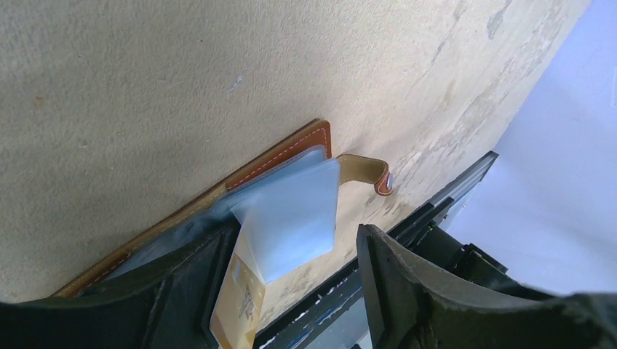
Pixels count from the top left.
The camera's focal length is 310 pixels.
1. Which is closer to the camera if you compare pixel column 240, row 51 and pixel column 285, row 313?
pixel column 240, row 51
2. Is the distance from the camera to pixel column 299, row 287 smaller than the distance from the camera to pixel column 289, row 204? Return a boolean.
false
3. i need the depth for pixel column 343, row 286
In centimeters, please.
38.4 centimeters
4. Compare the depth of pixel column 563, row 65 and pixel column 268, row 145. Which is farther?
pixel column 563, row 65
5. Let me check the distance from pixel column 299, row 287 to pixel column 268, row 145. In centimeters, please.
18.4 centimeters
